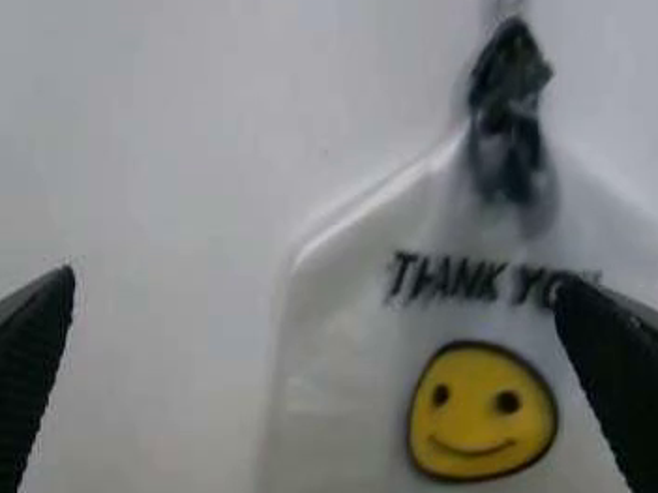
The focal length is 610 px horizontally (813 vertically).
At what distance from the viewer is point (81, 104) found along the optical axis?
36.7cm

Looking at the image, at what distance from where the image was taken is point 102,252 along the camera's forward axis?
38.2 cm

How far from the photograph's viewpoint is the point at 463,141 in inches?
17.38

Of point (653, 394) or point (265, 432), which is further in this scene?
point (265, 432)

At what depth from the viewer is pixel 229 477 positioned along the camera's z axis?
0.427 meters

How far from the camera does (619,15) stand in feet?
1.572

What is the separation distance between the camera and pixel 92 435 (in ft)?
1.292

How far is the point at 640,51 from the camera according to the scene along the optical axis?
1.602ft

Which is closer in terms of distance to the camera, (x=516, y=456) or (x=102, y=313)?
(x=102, y=313)

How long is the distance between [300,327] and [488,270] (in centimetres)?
14.5

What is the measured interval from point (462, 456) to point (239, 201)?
0.227 meters

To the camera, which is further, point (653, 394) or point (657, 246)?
point (657, 246)

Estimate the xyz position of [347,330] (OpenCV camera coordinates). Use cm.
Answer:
(1.2, 4.5, 42.8)

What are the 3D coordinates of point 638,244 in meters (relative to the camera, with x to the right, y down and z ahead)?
(0.236, 0.000, 0.493)

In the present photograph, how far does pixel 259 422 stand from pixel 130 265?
0.408ft

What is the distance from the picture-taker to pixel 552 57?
465mm

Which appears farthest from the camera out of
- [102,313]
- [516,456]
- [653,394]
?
[516,456]

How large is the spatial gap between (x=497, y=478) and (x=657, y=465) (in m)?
0.409

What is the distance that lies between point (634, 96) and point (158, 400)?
395mm

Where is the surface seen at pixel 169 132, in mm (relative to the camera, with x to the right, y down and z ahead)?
(-103, -55, 386)

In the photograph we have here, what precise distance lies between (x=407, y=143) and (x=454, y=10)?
2.94 inches

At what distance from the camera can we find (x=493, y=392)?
0.473m

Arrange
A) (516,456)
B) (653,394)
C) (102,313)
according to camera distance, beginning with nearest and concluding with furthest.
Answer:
(653,394)
(102,313)
(516,456)
